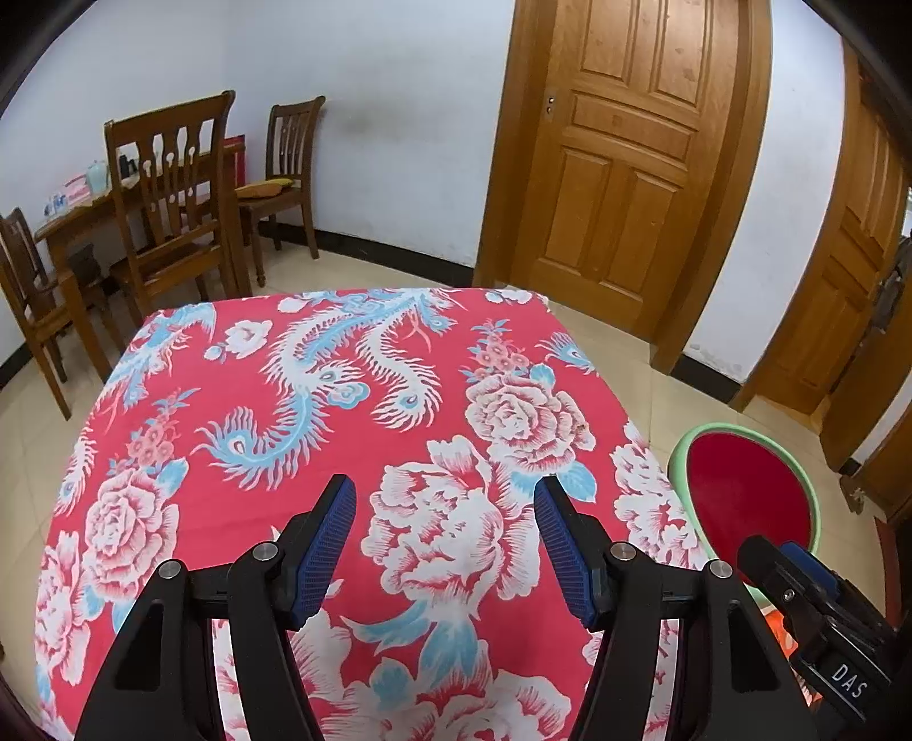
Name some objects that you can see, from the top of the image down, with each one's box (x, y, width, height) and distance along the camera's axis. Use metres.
1. dark wooden chair: [239, 96, 86, 191], 1.320 m
2. yellow seat cushion: [235, 177, 59, 22], 1.350 m

